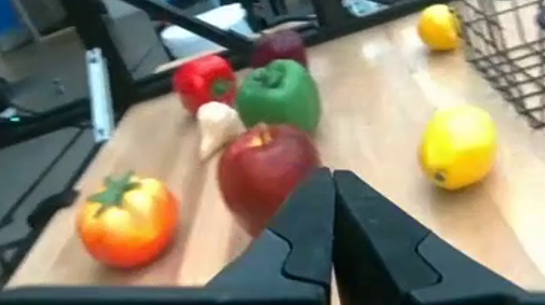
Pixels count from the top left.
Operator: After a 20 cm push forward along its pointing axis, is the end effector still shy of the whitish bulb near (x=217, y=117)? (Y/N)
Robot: Y
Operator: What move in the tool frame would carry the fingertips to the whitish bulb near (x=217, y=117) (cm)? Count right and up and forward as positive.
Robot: [-9.1, -13.8, 39.0]
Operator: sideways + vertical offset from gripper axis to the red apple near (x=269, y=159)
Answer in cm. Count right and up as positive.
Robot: [-2.5, -8.8]
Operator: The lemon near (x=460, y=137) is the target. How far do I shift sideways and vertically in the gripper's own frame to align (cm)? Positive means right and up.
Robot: [10.4, -7.8]
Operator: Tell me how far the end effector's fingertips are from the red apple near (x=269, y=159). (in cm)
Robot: 21.0
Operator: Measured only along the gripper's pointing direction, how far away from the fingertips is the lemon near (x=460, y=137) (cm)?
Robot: 20.0
